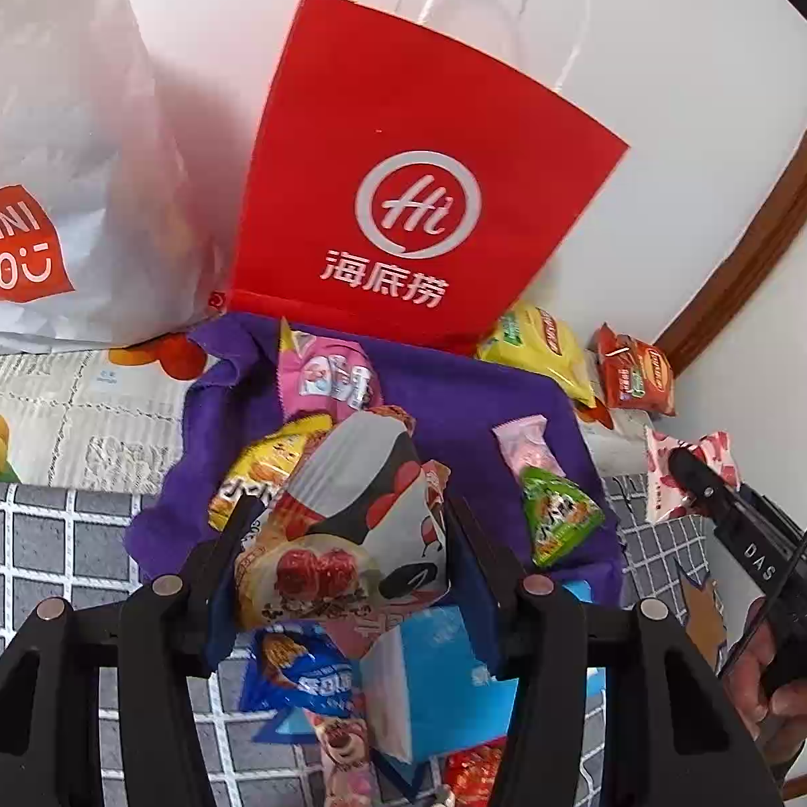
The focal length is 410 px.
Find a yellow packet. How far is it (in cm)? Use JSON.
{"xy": [266, 463], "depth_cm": 22.5}
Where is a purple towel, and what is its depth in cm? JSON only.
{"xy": [457, 396], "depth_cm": 36.7}
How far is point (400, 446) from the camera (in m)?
0.097
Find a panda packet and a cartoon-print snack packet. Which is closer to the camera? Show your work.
Panda packet: at (349, 542), depth: about 8.6 cm
Cartoon-print snack packet: at (323, 375), depth: about 24.3 cm
Comparison: 8.6 < 24.3
Answer: panda packet
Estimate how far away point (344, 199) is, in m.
0.244
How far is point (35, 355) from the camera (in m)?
0.259
